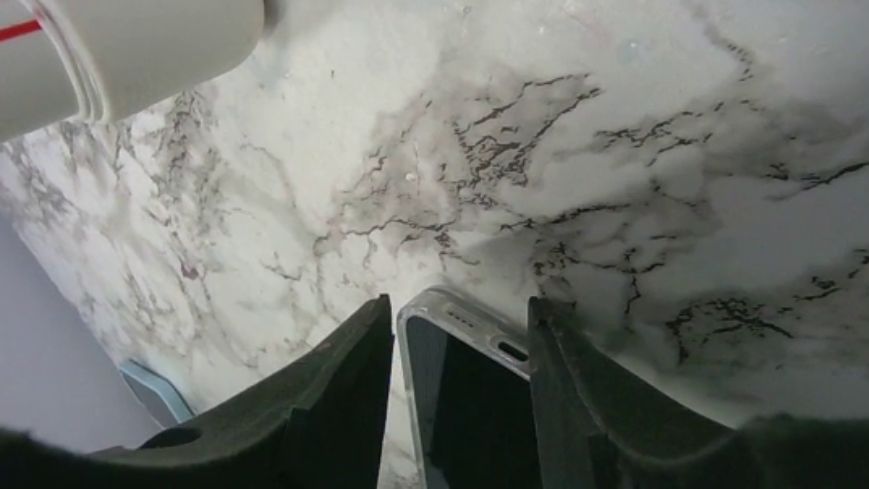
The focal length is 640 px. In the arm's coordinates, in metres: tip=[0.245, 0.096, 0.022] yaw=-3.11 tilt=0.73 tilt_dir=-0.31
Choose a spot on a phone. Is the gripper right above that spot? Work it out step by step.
Phone: at (466, 361)
Going straight down, the gripper lands at: (494, 282)
Offset right in the image ≈ -0.001 m
Offset up in the image ≈ -0.020 m
Image right, in the arm's axes = (cos(yaw), sin(yaw)) = (cos(-3.11), sin(-3.11)) = (-1.000, -0.032)
Image up, in the arm's axes = (-sin(yaw), cos(yaw)) = (0.032, -1.000)
Move = offset right × image right + offset up × image up = -0.001 × (-1.000, -0.032) + (-0.020) × (0.032, -1.000) = (0.000, 0.020) m
New position = tip + move = (0.245, 0.096) + (0.000, 0.020) = (0.245, 0.116) m
Distance to move = √(0.000² + 0.020²) = 0.02000 m
Lined up (within 0.02 m)? 0.02000 ≥ 0.02, so no
